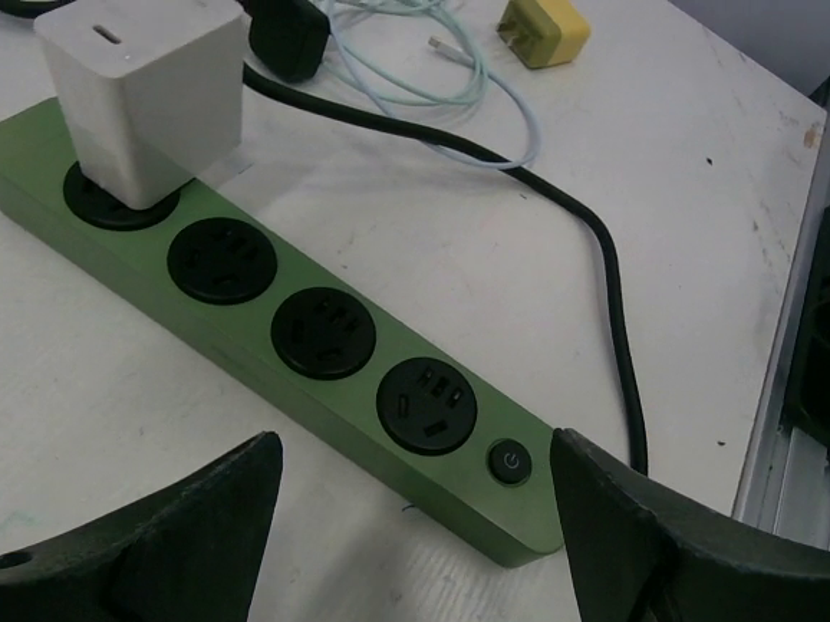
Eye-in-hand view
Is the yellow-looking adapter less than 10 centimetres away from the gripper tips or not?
No
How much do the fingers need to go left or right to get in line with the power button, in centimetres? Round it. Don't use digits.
Right by three centimetres
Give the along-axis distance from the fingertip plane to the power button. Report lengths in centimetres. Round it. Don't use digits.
Two centimetres
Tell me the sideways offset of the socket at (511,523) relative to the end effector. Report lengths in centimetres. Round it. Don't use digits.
Right by three centimetres
